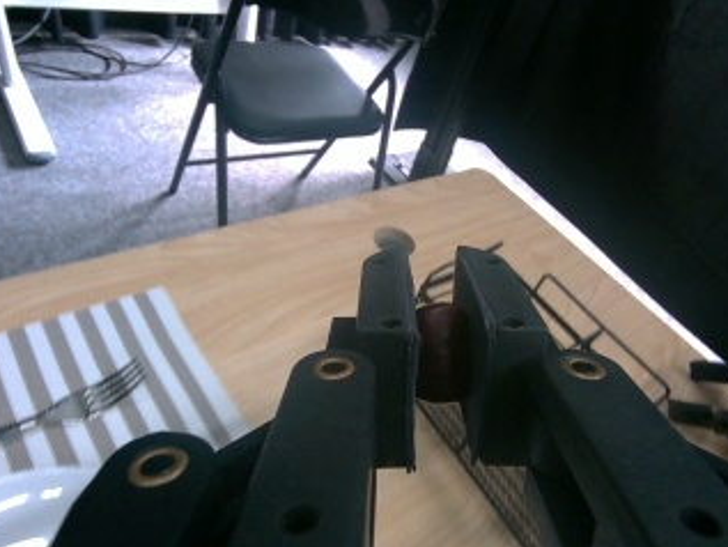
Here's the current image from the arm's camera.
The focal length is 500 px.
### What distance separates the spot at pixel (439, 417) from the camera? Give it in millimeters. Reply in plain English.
The spot at pixel (439, 417) is at a depth of 425 millimeters.

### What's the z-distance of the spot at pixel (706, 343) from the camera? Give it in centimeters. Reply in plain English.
The spot at pixel (706, 343) has a depth from the camera of 125.4 centimeters.

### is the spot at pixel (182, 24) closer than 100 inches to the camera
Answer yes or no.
yes

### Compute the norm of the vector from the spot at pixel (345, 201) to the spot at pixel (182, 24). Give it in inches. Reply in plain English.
The spot at pixel (182, 24) lies at a distance from the spot at pixel (345, 201) of about 73.8 inches.

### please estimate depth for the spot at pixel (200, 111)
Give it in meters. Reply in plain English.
From the lens, the spot at pixel (200, 111) is about 1.075 meters away.

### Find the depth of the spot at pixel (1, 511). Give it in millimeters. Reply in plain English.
From where the picture was taken, the spot at pixel (1, 511) is about 293 millimeters away.

